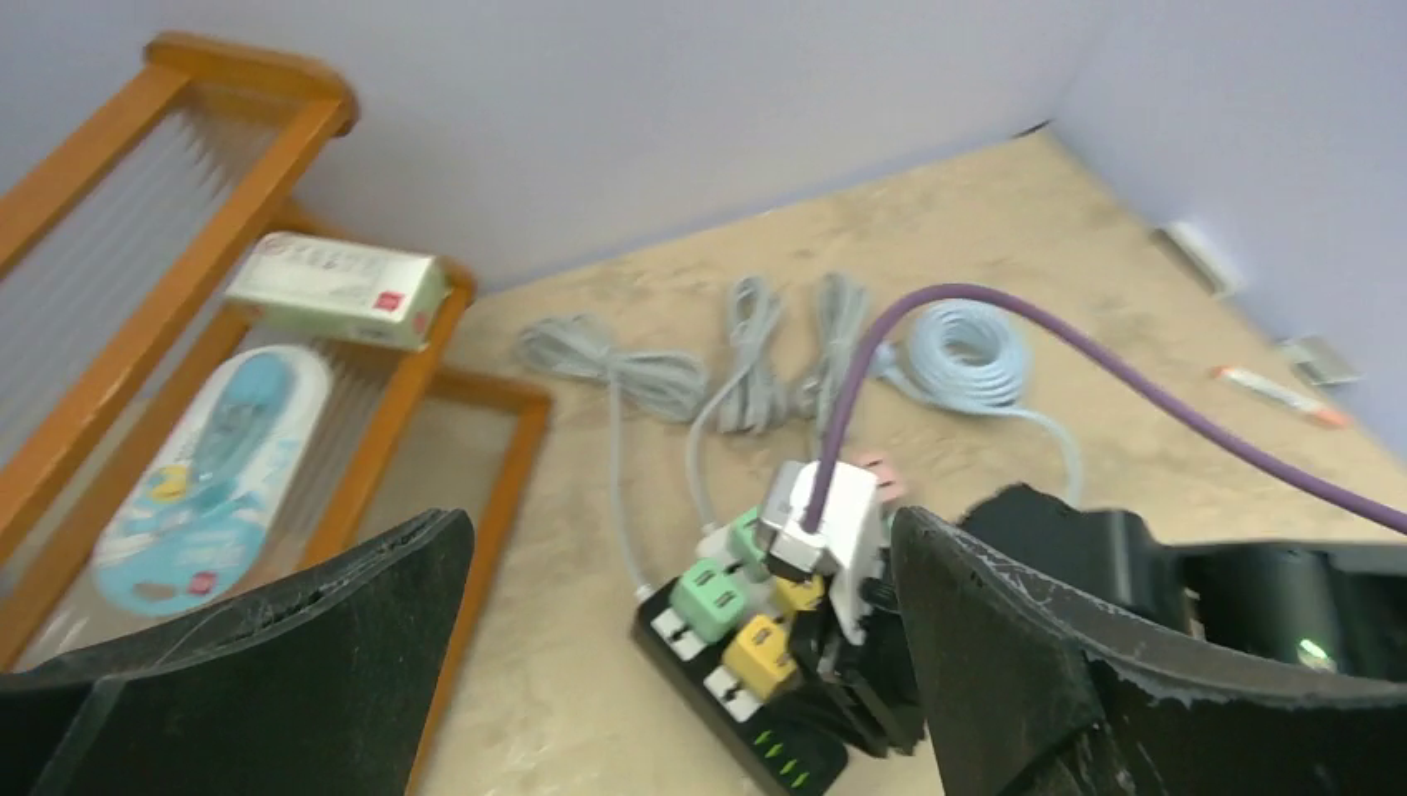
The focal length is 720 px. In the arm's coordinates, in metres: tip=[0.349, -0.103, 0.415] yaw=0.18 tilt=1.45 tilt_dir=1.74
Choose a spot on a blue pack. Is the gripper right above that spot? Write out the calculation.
Blue pack: at (216, 465)
Going straight down, the gripper lands at: (648, 786)
Error right in the picture: about -0.247 m
Error up in the picture: about 0.132 m
Picture right, in the arm's axes = (cos(yaw), sin(yaw)) = (cos(0.18), sin(0.18)) = (0.984, 0.179)
Picture up, in the arm's axes = (-sin(yaw), cos(yaw)) = (-0.179, 0.984)
Move = error right * picture right + error up * picture up = -0.247 * (0.984, 0.179) + 0.132 * (-0.179, 0.984) = (-0.267, 0.086) m
New position = tip + move = (0.349, -0.103) + (-0.267, 0.086) = (0.082, -0.017) m
Distance to move = sqrt((-0.267)^2 + 0.086^2) = 0.281 m
Lined up (within 0.02 m)? 0.281 >= 0.02, so no
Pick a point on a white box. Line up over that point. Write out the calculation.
White box: at (340, 291)
Going straight down, the gripper lands at: (648, 786)
Error right in the picture: about -0.201 m
Error up in the picture: about 0.238 m
Picture right, in the arm's axes = (cos(yaw), sin(yaw)) = (cos(0.18), sin(0.18)) = (0.984, 0.179)
Picture up, in the arm's axes = (-sin(yaw), cos(yaw)) = (-0.179, 0.984)
Move = error right * picture right + error up * picture up = -0.201 * (0.984, 0.179) + 0.238 * (-0.179, 0.984) = (-0.240, 0.198) m
New position = tip + move = (0.349, -0.103) + (-0.240, 0.198) = (0.109, 0.095) m
Distance to move = sqrt((-0.240)^2 + 0.198^2) = 0.311 m
Lined up to begin with (within 0.02 m)? 0.311 >= 0.02, so no
